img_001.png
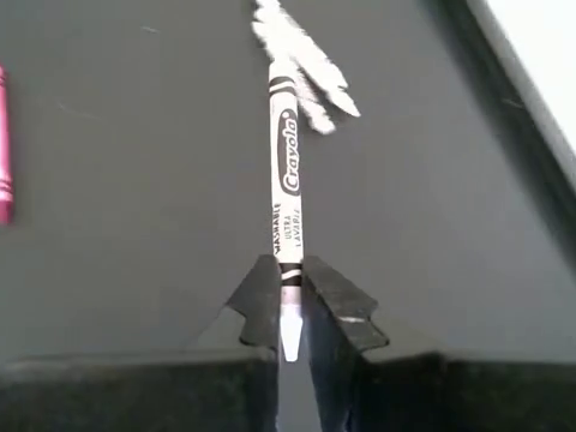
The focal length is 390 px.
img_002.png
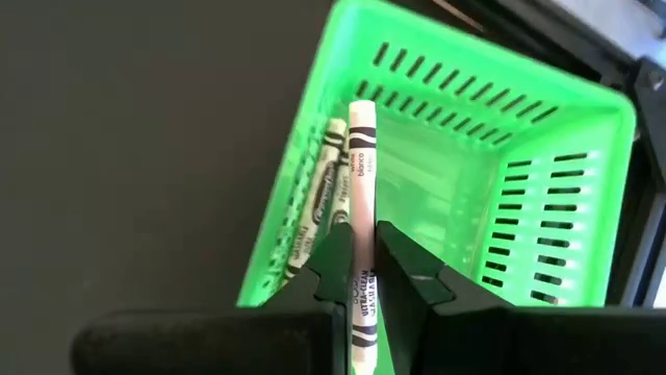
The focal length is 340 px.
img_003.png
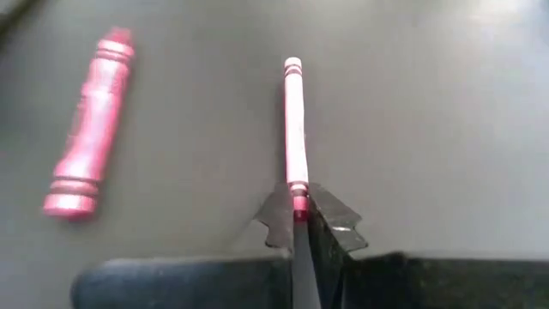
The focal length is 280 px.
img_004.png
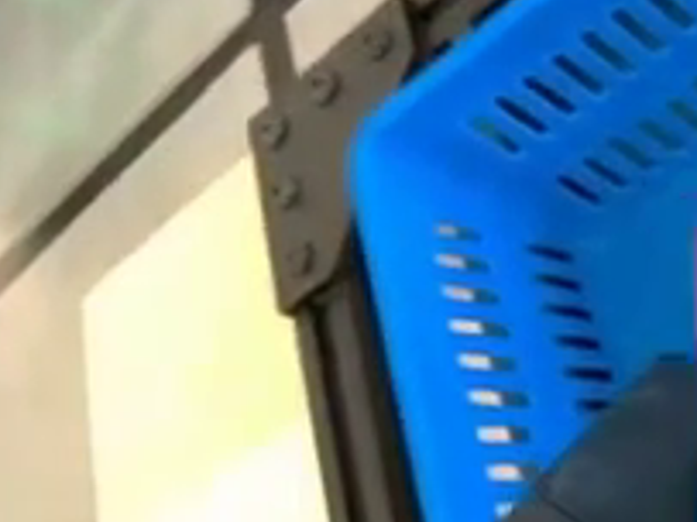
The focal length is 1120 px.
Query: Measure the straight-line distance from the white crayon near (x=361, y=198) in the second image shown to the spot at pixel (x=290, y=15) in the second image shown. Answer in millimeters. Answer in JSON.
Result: {"estimate_mm": 106}
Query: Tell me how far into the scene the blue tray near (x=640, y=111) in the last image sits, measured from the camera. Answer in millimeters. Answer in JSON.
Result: {"estimate_mm": 211}
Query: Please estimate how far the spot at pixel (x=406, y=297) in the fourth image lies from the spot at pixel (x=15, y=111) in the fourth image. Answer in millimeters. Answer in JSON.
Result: {"estimate_mm": 2420}
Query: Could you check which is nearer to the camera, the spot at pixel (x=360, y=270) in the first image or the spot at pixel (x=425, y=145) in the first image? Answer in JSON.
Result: {"estimate": "spot at pixel (x=360, y=270) in the first image"}
